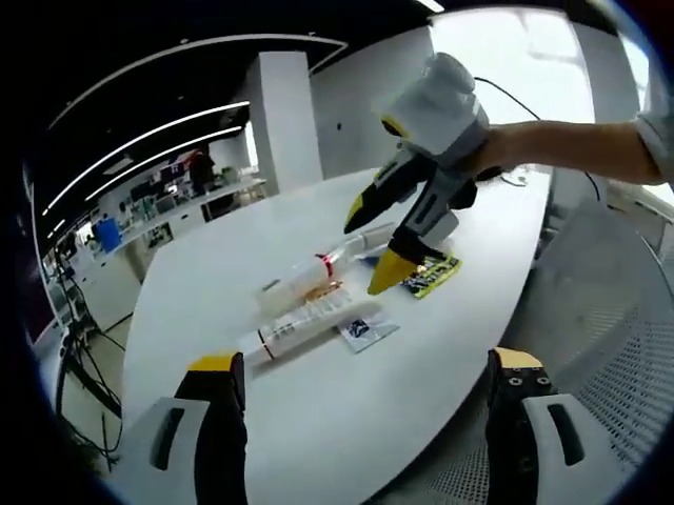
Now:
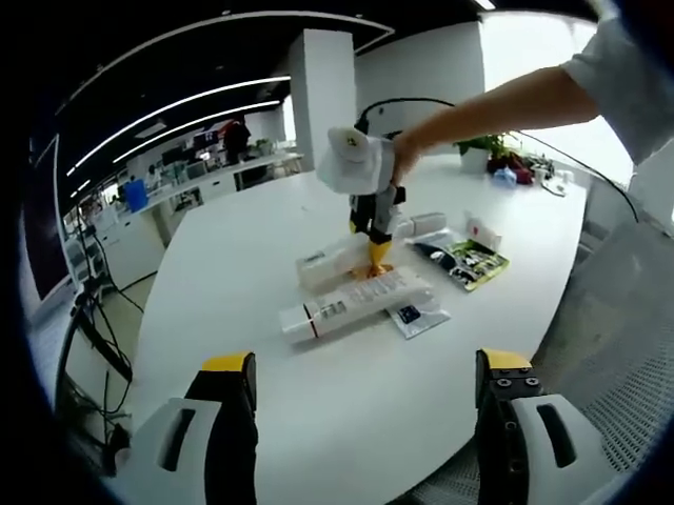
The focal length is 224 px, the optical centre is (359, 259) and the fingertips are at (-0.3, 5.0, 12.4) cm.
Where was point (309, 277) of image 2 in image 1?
[268, 302]
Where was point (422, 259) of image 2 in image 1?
[372, 272]
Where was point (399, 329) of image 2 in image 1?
[349, 344]
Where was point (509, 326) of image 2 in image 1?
[463, 327]
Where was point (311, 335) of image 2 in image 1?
[267, 357]
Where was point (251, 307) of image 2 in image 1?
[216, 337]
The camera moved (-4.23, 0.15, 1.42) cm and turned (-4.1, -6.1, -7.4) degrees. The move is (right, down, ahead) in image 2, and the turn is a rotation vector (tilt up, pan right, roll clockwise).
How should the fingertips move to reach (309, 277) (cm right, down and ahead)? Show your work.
Same point in image 1: (268, 302)
Lens distortion: too large to triangulate
Estimated depth ≈ 29.1 cm
Right of the camera ≈ -6.7 cm
Down from the camera ≈ 2.4 cm
From the fingertips = (right, down, depth) - fingertips = (-6.7, 2.4, 29.1) - (-0.3, 5.0, 12.4) = (-6.4, -2.6, 16.7) cm
Between the fingers? no
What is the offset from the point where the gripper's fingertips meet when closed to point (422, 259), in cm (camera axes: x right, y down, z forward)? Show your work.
Same point in image 1: (372, 272)
Lens distortion: too large to triangulate
Estimated depth ≈ 35.4 cm
Right of the camera ≈ 10.3 cm
Down from the camera ≈ 0.0 cm
From the fingertips = (right, down, depth) - fingertips = (10.3, 0.0, 35.4) - (-0.3, 5.0, 12.4) = (10.6, -5.0, 23.0) cm
Between the fingers? no
